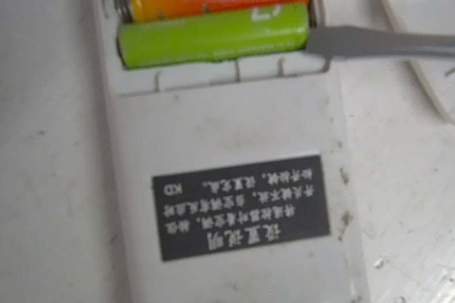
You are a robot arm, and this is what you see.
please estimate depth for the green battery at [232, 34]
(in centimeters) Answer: Roughly 8.6cm.
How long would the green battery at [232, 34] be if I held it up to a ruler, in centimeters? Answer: Roughly 4.2cm.
